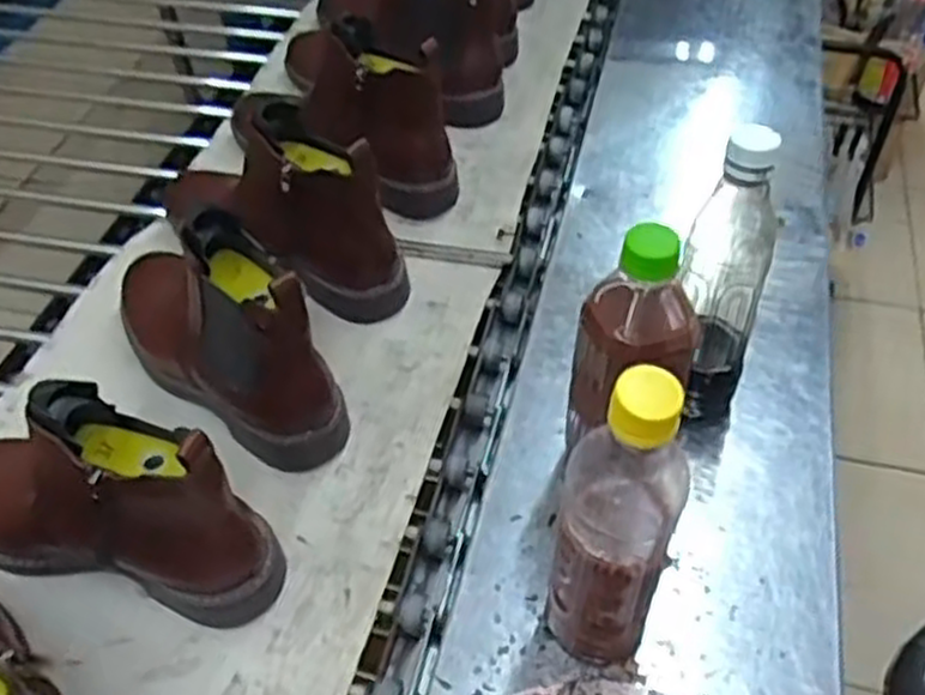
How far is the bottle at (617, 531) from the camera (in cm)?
45.5
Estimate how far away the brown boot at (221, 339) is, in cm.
64.3
